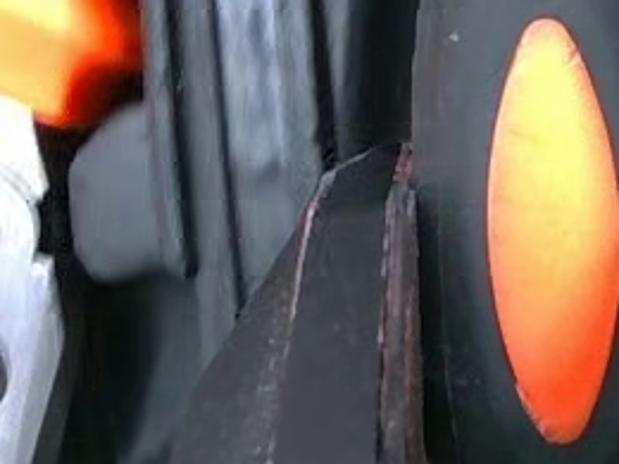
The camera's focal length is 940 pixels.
How far is the surface at [251, 262] to the surface at [322, 122]? -> About 2.0 cm.
What is the true 3D distance from the surface at [177, 248] to the surface at [317, 396]? -> About 6.3 cm.
If I'm looking through this camera, how far away is the surface at [177, 248]? -> About 12.3 cm.
What is the distance between the camera and the surface at [322, 122]? -> About 11.5 cm.
Which one is more in the foreground, the surface at [251, 262] or the surface at [467, 48]? -> The surface at [467, 48].
Camera distance of the surface at [532, 103]? -> About 7.5 cm.
What's the camera depth reading for the surface at [317, 396]? -> About 6.3 cm.
